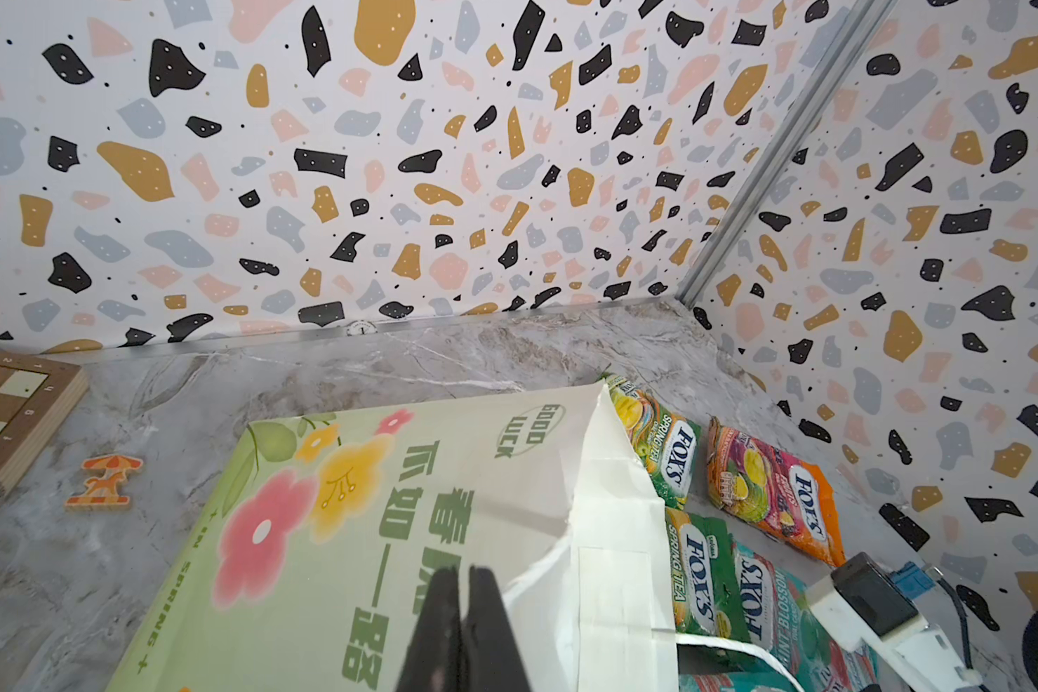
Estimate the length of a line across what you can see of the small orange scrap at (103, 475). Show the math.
True size ≈ 4.3 cm
Edges: (103, 456), (103, 508)
Apparent size = 508 - 456 = 52 px
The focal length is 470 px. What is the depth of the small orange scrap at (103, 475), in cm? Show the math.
Depth = focal length * true size / apparent size = 470 * 4.3 / 52 = 38.9 cm
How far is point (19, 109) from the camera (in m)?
0.365
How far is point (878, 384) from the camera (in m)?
0.660
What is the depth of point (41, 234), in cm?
42.6
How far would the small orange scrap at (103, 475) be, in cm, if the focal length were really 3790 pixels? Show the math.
Depth = focal length * true size / apparent size = 3790 * 4.3 / 52 = 313.4 cm
